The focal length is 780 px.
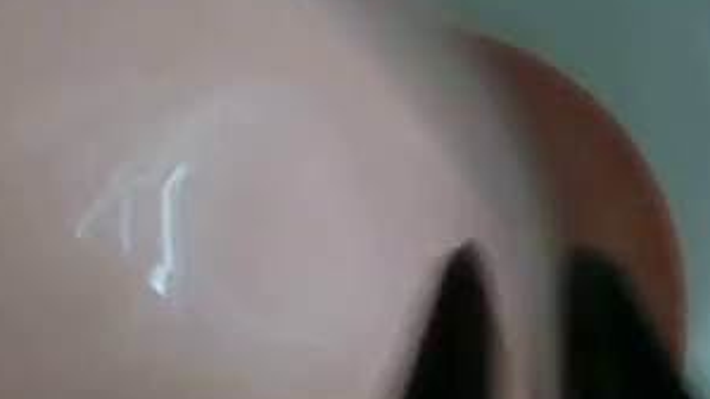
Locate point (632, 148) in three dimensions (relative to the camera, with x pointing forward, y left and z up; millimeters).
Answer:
(179, -66, 12)

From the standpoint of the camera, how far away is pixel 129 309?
18.2 centimetres

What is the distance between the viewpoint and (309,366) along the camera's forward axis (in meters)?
0.169

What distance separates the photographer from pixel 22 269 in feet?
0.597

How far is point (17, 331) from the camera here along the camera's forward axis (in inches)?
7.13

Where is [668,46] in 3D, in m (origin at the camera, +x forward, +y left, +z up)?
(0.194, -0.080, 0.039)

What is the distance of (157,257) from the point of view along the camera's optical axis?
18.2cm

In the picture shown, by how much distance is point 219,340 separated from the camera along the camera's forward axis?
0.582 feet

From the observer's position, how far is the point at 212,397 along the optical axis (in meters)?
0.176

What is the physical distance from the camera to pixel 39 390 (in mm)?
179

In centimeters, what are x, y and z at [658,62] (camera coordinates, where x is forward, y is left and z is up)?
(19.2, -7.7, 3.5)

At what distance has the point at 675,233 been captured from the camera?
0.168 m
